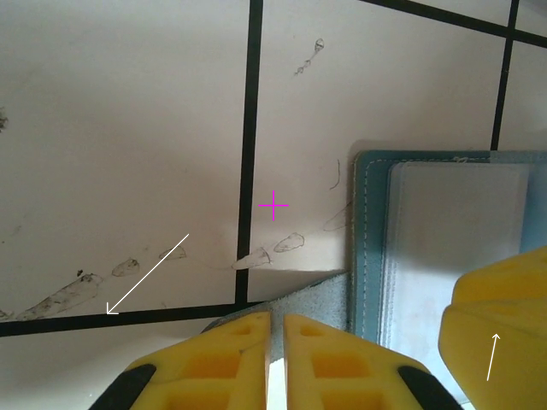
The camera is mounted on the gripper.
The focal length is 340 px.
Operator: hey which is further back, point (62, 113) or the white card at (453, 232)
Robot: The white card at (453, 232) is further.
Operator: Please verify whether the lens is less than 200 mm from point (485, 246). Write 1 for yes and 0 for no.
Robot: 1
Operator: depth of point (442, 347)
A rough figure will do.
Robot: 84 mm or so.
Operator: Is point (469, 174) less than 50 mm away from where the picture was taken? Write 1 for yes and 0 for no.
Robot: 0
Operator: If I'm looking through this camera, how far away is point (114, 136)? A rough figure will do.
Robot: That's 88 mm.
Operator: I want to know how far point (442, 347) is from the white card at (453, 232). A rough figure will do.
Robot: Around 52 mm, point to point.
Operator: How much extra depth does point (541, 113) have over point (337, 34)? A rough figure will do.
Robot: Roughly 34 mm farther from the camera.
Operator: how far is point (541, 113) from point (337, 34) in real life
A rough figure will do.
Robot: Just about 98 mm.
